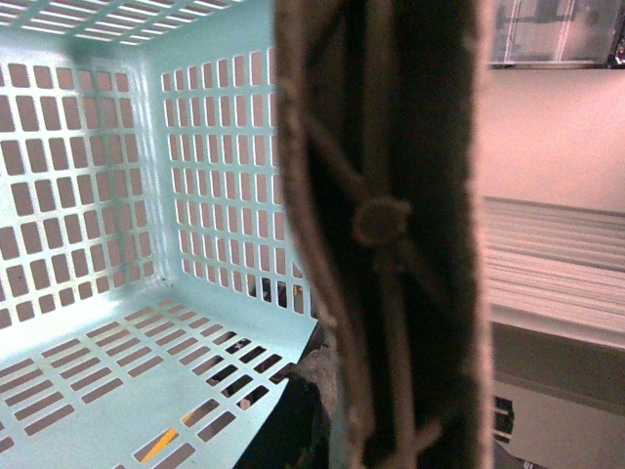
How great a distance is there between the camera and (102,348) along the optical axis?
28.2cm

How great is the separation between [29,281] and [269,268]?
6.46 inches

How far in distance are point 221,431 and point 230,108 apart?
204 millimetres

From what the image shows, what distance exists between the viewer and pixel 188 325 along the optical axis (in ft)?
1.01

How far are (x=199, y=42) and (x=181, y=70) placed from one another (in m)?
0.03

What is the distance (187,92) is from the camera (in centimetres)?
28.3

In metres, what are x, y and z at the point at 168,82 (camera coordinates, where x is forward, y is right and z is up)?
(0.289, -0.107, 0.117)

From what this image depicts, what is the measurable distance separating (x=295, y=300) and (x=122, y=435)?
5.21 inches

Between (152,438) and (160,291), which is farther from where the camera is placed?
(160,291)

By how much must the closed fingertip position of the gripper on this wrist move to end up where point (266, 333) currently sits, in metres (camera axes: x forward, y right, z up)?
(0.196, -0.044, -0.050)

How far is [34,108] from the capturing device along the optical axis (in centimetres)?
24.6

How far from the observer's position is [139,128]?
300 millimetres

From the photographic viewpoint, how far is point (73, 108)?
262 mm

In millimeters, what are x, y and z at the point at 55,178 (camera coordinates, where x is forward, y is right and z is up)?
(263, -175, 42)

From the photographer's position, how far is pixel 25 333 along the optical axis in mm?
270

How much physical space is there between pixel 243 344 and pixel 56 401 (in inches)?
4.77

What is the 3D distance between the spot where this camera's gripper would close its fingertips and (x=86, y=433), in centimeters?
20.2

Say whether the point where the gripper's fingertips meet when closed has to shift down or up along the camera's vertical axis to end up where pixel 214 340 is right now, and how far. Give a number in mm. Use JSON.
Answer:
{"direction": "down", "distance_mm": 54}

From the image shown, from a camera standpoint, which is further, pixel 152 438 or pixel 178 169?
pixel 178 169

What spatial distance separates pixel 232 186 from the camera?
11.30 inches

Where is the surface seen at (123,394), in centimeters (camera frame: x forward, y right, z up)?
(24.4, -11.9, -9.7)

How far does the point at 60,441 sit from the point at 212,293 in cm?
14.1

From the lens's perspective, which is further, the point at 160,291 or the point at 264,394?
the point at 160,291

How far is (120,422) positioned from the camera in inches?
8.89
